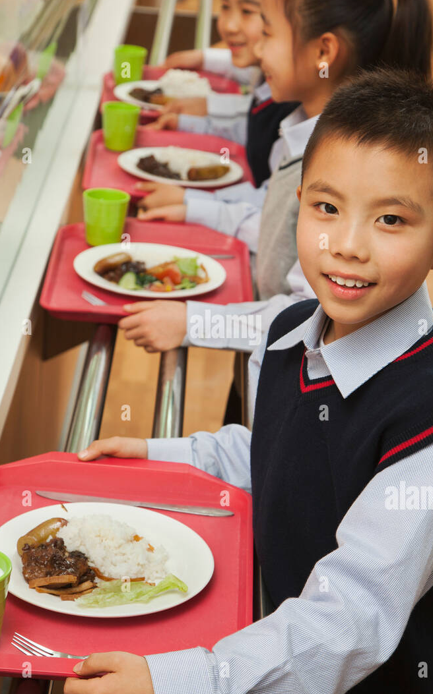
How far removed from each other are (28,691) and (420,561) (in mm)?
395

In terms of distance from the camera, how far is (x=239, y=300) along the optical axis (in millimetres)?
1746

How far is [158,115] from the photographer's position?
2644 mm

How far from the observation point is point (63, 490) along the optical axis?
1187 mm

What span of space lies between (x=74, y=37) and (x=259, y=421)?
185 cm

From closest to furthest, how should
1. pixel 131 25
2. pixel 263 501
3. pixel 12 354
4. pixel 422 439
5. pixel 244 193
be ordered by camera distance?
pixel 422 439 → pixel 263 501 → pixel 12 354 → pixel 244 193 → pixel 131 25

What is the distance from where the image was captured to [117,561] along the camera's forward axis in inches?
39.6

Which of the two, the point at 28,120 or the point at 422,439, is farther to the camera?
the point at 28,120

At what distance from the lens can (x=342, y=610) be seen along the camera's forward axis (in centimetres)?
86

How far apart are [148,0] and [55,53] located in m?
1.84

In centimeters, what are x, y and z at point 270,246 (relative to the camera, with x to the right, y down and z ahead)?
(11, -20, 174)

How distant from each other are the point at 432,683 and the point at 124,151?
1.66 metres

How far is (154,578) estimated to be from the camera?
100 cm

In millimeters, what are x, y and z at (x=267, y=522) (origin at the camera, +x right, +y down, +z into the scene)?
(64, 221, 1124)

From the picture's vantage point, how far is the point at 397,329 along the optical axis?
100 centimetres

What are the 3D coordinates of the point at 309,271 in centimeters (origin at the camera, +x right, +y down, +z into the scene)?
(10, -8, 100)

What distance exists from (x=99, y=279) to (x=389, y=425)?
87cm

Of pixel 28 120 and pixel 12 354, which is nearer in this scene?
pixel 12 354

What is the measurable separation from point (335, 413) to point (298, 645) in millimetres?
285

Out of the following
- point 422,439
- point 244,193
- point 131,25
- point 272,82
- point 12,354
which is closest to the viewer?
point 422,439

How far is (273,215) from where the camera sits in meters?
1.77

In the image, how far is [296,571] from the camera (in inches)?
43.6

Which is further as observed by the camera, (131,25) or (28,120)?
(131,25)
